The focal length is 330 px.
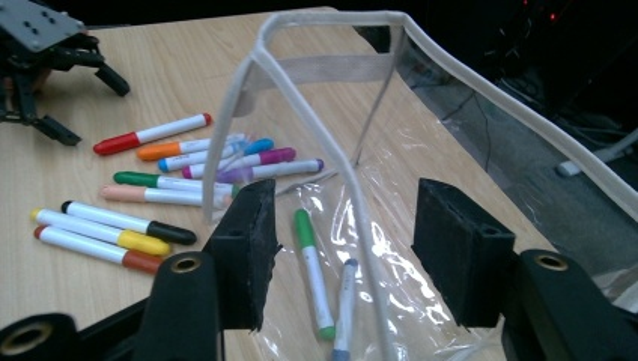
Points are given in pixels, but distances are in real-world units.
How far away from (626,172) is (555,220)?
590mm

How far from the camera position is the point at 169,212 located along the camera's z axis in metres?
0.350

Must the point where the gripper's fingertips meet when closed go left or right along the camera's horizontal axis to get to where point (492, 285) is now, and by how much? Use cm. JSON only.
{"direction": "right", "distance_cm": 3.0}

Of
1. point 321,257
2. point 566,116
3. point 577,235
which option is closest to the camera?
point 321,257

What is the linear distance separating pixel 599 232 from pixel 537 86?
0.897 metres

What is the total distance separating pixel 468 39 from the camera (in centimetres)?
151.8

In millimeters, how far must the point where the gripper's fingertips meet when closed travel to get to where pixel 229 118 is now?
153

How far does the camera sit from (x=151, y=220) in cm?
34.2

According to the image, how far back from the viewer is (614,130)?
1.691 meters

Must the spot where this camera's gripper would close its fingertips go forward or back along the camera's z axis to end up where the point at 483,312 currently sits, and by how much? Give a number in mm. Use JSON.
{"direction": "back", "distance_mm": 37}

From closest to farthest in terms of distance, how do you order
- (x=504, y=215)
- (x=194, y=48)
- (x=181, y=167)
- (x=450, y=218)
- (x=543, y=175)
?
(x=450, y=218)
(x=181, y=167)
(x=504, y=215)
(x=194, y=48)
(x=543, y=175)

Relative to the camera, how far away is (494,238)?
2.69 inches

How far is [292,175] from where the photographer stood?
1.324 feet

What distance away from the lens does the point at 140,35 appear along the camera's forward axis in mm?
512

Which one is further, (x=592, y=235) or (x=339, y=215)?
(x=592, y=235)

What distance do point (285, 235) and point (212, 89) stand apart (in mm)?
249

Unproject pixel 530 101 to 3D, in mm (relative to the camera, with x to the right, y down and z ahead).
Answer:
(1147, -429, 1756)

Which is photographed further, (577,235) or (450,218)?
(577,235)

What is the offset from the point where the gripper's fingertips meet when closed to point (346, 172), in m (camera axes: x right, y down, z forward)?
(0.006, -0.011, 0.054)

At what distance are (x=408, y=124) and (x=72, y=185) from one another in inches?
17.22

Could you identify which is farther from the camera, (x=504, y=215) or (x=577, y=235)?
(x=577, y=235)

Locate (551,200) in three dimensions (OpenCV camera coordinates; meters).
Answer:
(0.971, 0.084, 1.352)

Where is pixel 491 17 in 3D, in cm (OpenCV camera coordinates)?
(75.6, -71.5, 141.9)

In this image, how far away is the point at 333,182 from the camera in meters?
0.410

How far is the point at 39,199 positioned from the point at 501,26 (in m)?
1.833

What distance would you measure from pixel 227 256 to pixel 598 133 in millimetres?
2204

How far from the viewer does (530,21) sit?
5.319 feet
